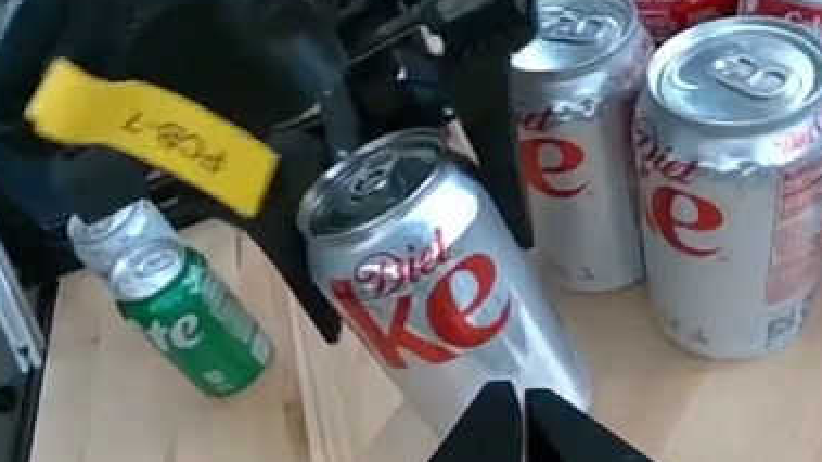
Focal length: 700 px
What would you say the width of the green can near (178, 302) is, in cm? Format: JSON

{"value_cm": 5.9}

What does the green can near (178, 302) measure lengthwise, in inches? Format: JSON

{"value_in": 5.0}

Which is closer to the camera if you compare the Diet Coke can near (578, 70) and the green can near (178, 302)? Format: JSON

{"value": "Diet Coke can"}

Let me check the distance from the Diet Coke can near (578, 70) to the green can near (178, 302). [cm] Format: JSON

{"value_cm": 32.1}

